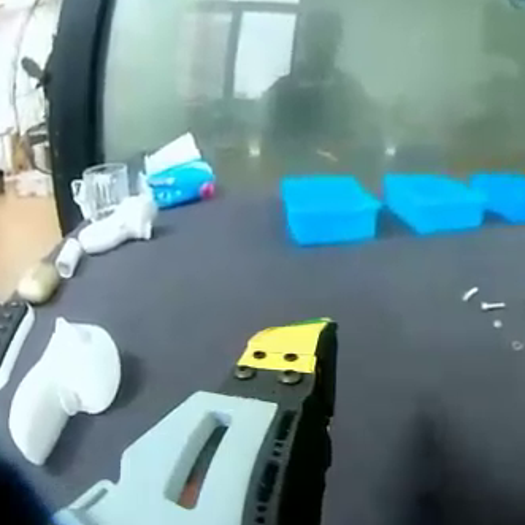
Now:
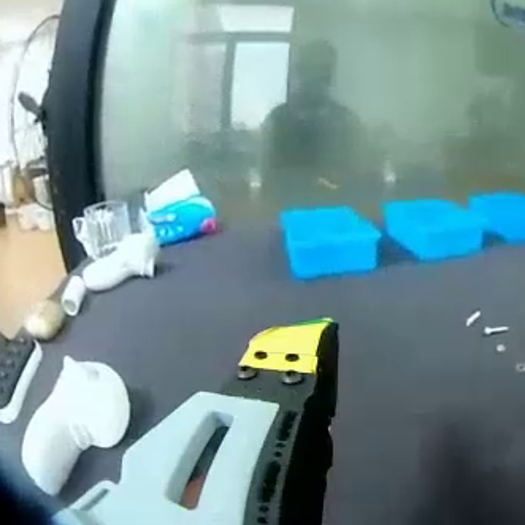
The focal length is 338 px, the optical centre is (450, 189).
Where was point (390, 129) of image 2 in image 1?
[395, 103]
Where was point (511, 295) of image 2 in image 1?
[509, 274]
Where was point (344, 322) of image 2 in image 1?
[342, 293]
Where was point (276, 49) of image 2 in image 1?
[283, 21]
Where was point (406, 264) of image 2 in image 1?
[405, 237]
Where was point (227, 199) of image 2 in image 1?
[227, 165]
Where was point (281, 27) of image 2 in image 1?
out of view
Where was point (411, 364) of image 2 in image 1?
[408, 337]
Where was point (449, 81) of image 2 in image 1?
[456, 59]
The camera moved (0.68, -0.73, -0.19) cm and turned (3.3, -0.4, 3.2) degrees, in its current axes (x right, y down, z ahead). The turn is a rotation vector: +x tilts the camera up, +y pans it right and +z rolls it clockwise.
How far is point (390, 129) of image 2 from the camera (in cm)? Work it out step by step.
Same point in image 1: (395, 103)
Lens distortion: small
Corrected for the turn = (395, 103) rotated by (-3.3, 0.4, -3.2) degrees = (394, 127)
Parallax in x = 394 − 390 = 4 px, too small to triangulate
Depth ≈ 71.2 cm
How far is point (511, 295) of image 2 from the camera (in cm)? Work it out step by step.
Same point in image 1: (509, 274)
Lens distortion: too large to triangulate
Depth ≈ 37.9 cm
